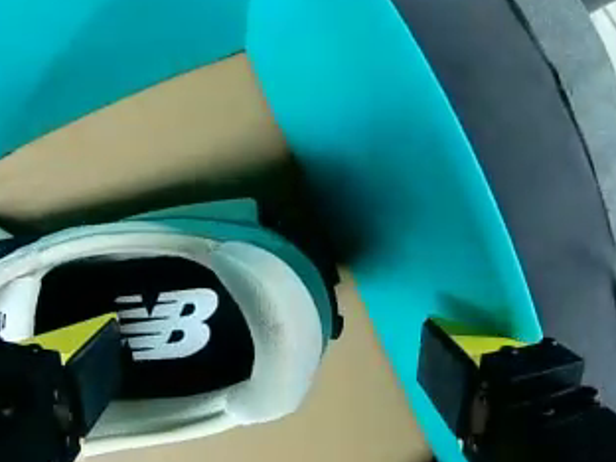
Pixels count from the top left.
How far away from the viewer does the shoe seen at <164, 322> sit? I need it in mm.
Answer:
160
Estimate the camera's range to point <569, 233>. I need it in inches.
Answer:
10.3
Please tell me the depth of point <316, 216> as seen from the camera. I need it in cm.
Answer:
21.9
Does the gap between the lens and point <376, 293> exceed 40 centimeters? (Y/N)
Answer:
N
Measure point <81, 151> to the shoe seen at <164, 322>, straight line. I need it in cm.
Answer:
10.4
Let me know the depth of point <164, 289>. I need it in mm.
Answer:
162
